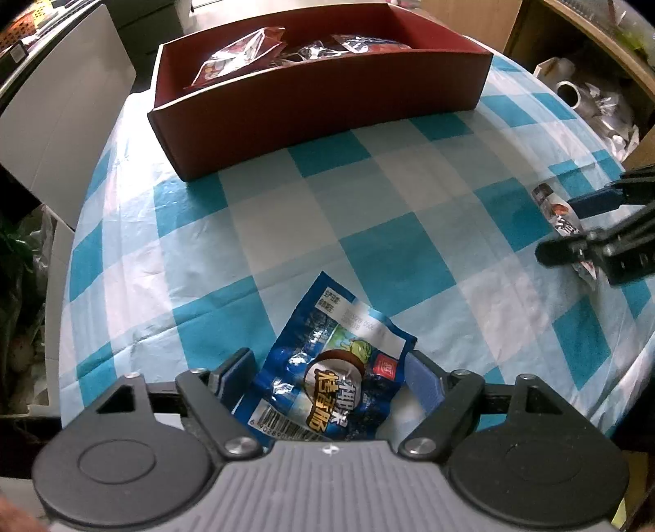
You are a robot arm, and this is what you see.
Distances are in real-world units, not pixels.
The vector from pixel column 194, row 323 to pixel column 519, row 383 has a length of 16.4 cm.
The distance between the lens and pixel column 344, row 155 is 21.1 cm.
The 3D distance between pixel column 344, row 155 and pixel column 493, row 119 comes to 16.9 cm.
Along the camera's viewing axis, pixel column 493, row 119 is 23.9 cm out.
From the camera's viewpoint, the farther of pixel column 266, row 391 and pixel column 519, row 383 is pixel column 266, row 391.
A string stretched from pixel column 273, row 185 to pixel column 163, row 84 would measure 13.4 cm.
The depth at pixel column 273, row 185 is 20.0 cm.
